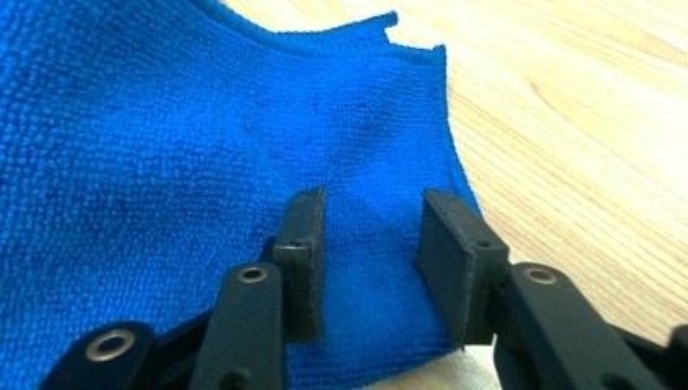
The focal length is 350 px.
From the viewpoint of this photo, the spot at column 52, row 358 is 73 mm away.
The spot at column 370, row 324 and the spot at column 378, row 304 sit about 6 mm from each other.
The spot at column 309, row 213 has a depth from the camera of 84 mm.
